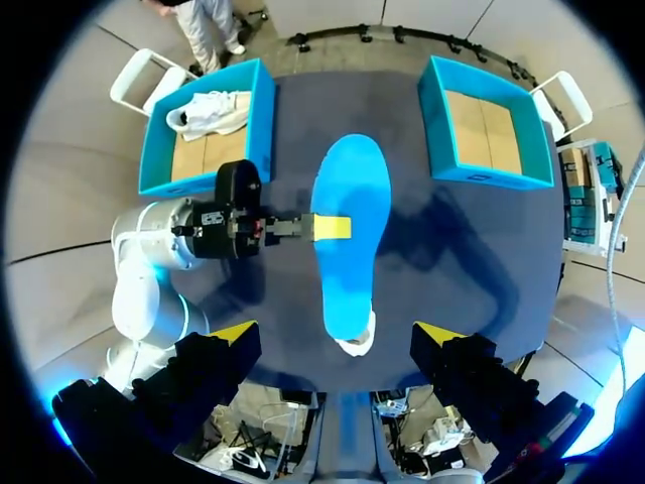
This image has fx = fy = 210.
Q: So how far away from us is pixel (474, 300) in this picture? (in cm) Reply in plain English.
A: 52.2 cm.
Q: Depth to pixel (401, 393), please. (in cm) Reply in plain English.
A: Somewhere near 106.6 cm.
Q: So how much further back is pixel (407, 333) than pixel (465, 180), then? (in cm) Reply in plain English.
A: By about 7.5 cm.
Q: Give the depth of pixel (431, 295) relative to the camera. (in cm) Reply in plain English.
A: Its depth is about 52.4 cm.
Q: Estimate the camera's range to pixel (471, 253). (in cm) Reply in plain English.
A: I'd say 50.4 cm.
Q: Pixel (465, 180) and pixel (247, 268): distance? (in cm) Reply in plain English.
A: ~62.5 cm
Q: What is the distance between the camera and pixel (247, 268)? (in cm) Reply in plain English.
A: 53.2 cm.
